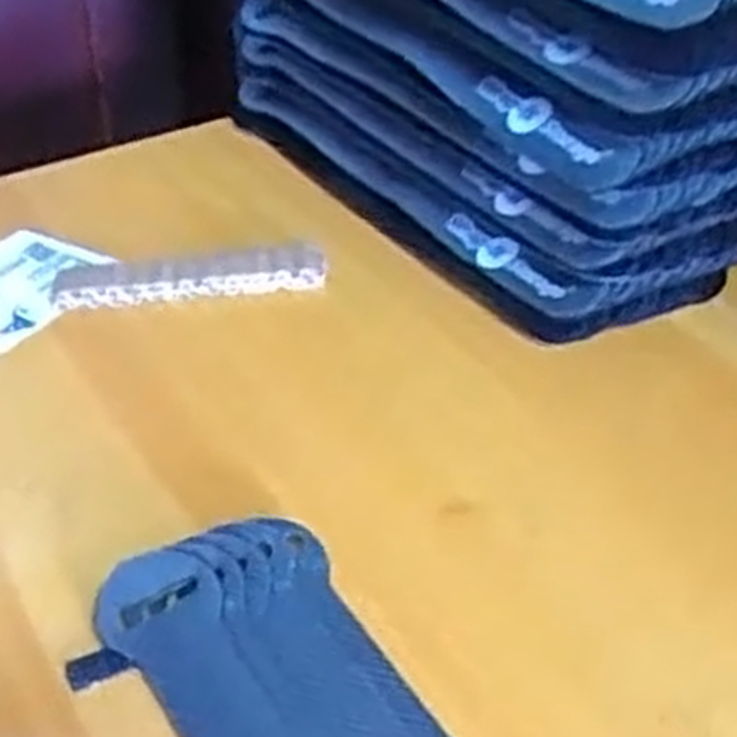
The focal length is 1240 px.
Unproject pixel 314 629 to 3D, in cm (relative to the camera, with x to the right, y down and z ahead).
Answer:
(-1.2, 5.7, 26.9)

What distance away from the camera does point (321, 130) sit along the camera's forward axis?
1.483 feet

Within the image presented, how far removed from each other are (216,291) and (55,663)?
155 mm

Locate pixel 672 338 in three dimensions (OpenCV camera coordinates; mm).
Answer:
(89, -9, 370)

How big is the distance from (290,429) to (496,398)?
5.7cm

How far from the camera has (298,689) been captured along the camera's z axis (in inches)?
9.95

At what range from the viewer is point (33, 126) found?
22.69 inches

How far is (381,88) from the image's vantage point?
0.418 metres

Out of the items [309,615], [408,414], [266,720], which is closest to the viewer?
[266,720]

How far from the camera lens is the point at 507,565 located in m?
0.296

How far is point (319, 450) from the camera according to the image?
32.6 cm

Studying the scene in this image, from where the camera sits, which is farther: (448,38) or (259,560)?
(448,38)

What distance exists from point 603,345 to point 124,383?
0.456 feet

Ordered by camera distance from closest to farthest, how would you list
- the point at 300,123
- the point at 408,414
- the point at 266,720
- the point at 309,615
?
the point at 266,720
the point at 309,615
the point at 408,414
the point at 300,123

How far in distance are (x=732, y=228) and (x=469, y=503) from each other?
0.130 m

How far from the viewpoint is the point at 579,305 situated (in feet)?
1.177

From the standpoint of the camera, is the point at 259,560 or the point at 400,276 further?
the point at 400,276

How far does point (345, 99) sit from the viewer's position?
438 mm

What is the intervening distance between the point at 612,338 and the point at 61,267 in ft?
0.576

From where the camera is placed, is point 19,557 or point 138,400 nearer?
point 19,557

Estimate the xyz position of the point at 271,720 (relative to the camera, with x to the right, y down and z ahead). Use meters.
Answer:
(-0.020, 0.071, 0.247)

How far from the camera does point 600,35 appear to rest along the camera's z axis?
0.346m

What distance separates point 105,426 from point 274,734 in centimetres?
11.4
